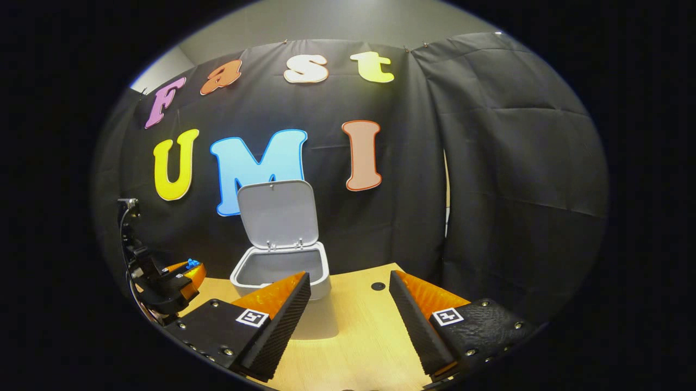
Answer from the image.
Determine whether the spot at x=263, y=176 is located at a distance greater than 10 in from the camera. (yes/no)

Yes

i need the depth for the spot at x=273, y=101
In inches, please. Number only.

19

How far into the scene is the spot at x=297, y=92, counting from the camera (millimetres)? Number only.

506

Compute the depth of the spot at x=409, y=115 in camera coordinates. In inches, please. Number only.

24

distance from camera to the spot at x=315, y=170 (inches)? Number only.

22

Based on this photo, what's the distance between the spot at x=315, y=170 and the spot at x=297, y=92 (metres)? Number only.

0.36

